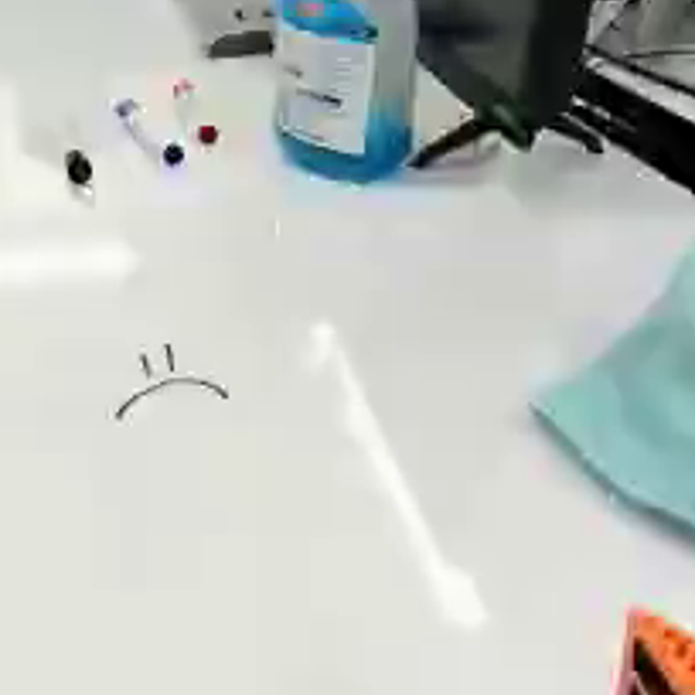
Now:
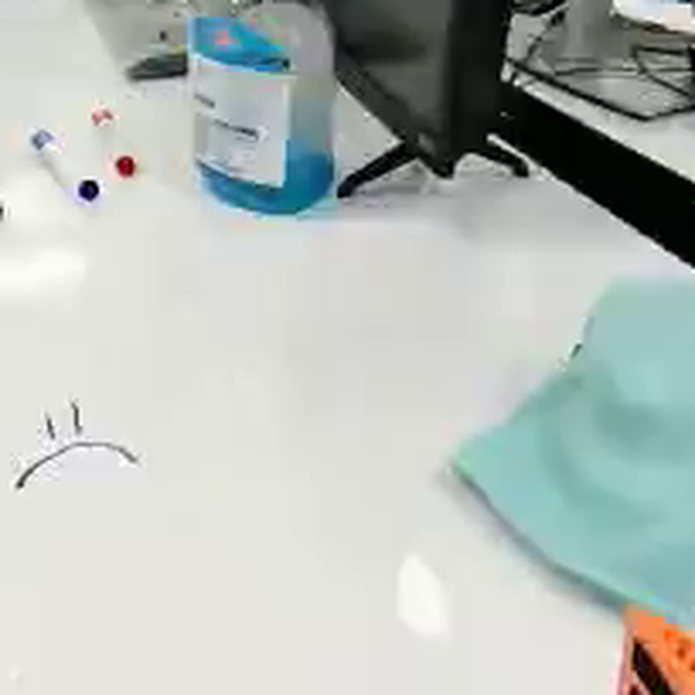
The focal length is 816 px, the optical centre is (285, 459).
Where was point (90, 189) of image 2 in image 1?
[174, 154]
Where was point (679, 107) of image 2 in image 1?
out of view
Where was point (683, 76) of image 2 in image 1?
out of view
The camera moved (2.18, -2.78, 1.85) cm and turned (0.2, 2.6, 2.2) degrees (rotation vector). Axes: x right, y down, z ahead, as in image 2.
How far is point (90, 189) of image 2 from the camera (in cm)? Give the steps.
In image 1: (174, 154)
Lens distortion: small
Without the rotation = (174, 154) rotated by (-0.2, -2.6, -2.2) degrees = (125, 160)
Disparity in x = 125 − 90 = 35 px
Pixels from centre = 125 − 285 = -160 px
Depth = (focal length × move right − pixels from centre × move ahead) ÷ disparity = (816 × 2.18 − (-160) × 1.85) ÷ 35 = (1778.88 − (-296)) ÷ 35 = 2074.88 ÷ 35 = 59.3 cm
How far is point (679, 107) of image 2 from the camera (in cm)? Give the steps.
In image 1: out of view, so can't triangulate
Depth by eye ≈ 72.2 cm
